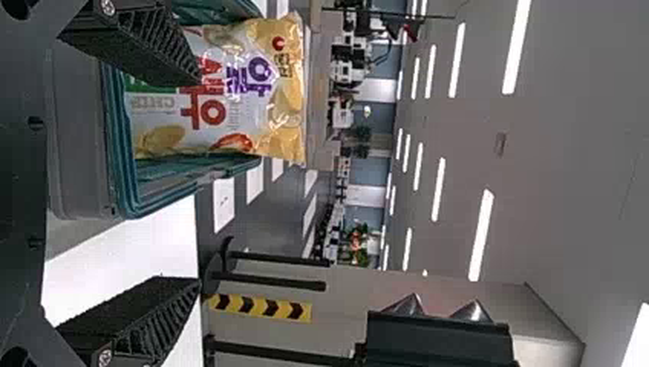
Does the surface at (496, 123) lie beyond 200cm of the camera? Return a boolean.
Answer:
true
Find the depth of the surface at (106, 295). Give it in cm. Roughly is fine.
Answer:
Looks like 41cm.
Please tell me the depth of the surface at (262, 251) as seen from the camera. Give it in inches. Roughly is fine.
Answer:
That's 158in.
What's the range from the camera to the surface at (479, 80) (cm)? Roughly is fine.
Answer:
476cm.
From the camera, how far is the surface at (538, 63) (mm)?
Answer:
Estimated at 3192mm.
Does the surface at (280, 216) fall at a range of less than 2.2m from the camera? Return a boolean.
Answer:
false
